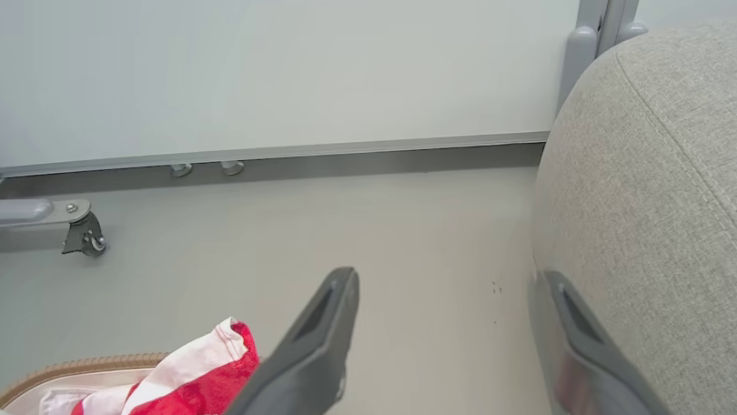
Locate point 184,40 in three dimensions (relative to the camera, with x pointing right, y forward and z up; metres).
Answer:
(-0.243, 0.651, 0.222)

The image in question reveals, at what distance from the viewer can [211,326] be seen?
1.979ft

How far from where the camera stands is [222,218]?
764mm

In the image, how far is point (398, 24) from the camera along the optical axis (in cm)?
60.8

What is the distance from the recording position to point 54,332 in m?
0.64

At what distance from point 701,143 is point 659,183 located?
0.03 metres

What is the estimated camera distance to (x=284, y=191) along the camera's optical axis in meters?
0.79

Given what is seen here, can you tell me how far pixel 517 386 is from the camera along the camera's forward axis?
47.1 cm

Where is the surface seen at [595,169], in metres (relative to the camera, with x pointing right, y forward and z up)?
(0.159, 0.297, 0.027)

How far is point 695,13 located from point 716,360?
57.9 cm

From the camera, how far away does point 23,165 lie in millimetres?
813

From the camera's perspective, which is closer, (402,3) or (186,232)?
(402,3)

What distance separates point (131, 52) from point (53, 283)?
357 mm

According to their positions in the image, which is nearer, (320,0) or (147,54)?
(320,0)

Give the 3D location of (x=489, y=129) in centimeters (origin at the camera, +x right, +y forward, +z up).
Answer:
(19.2, 69.7, 12.2)

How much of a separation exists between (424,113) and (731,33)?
43.7 centimetres

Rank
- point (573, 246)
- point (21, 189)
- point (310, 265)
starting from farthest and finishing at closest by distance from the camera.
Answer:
point (21, 189)
point (310, 265)
point (573, 246)

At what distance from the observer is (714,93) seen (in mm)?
248

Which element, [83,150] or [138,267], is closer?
[138,267]

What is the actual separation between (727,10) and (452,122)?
0.40 m

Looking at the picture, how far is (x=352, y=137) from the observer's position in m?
0.73

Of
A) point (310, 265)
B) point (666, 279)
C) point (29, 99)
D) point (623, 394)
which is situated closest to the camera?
point (623, 394)

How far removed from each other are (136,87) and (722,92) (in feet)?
2.35
